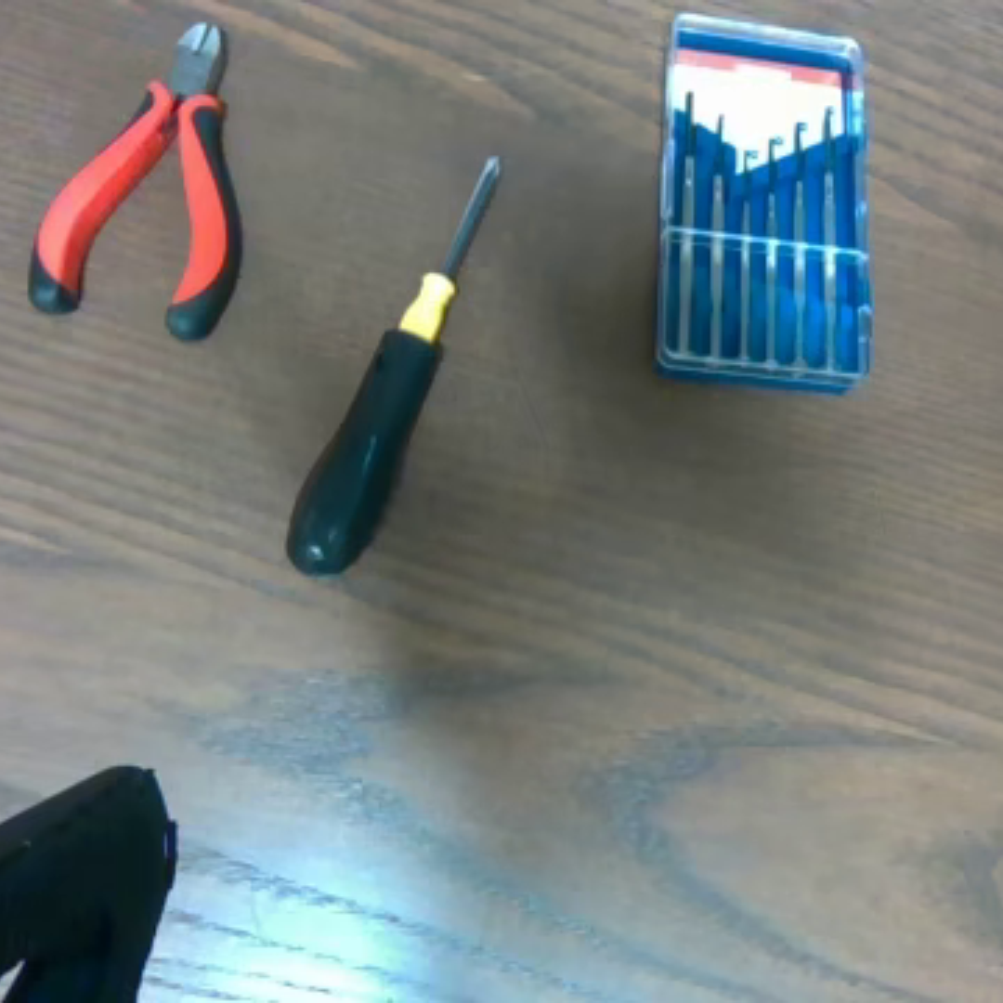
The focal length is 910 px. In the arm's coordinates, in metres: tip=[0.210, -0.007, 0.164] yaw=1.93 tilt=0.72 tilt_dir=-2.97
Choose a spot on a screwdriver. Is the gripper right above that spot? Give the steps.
Screwdriver: at (344, 497)
Going straight down, the gripper lands at: (510, 764)
Error right in the image ≈ -0.051 m
Error up in the image ≈ 0.074 m
Image right, in the arm's axes = (cos(yaw), sin(yaw)) = (cos(1.93), sin(1.93)) = (-0.352, 0.936)
Image up, in the arm's axes = (-sin(yaw), cos(yaw)) = (-0.936, -0.352)
Move = error right × image right + error up × image up = -0.051 × (-0.352, 0.936) + 0.074 × (-0.936, -0.352) = (-0.051, -0.074) m
New position = tip + move = (0.210, -0.007) + (-0.051, -0.074) = (0.159, -0.081) m
Length of the move = √((-0.051)² + (-0.074)²) = 0.090 m
Lined up (within 0.02 m)? 0.090 ≥ 0.02, so no
